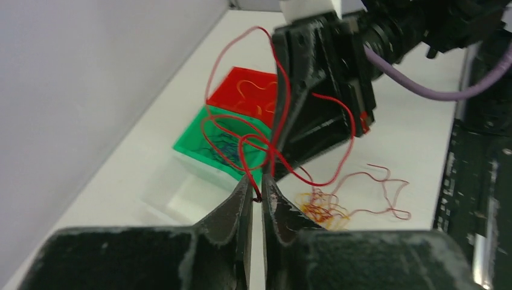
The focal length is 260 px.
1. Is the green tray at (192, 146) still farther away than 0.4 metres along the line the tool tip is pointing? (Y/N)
N
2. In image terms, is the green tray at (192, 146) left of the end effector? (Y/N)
Y
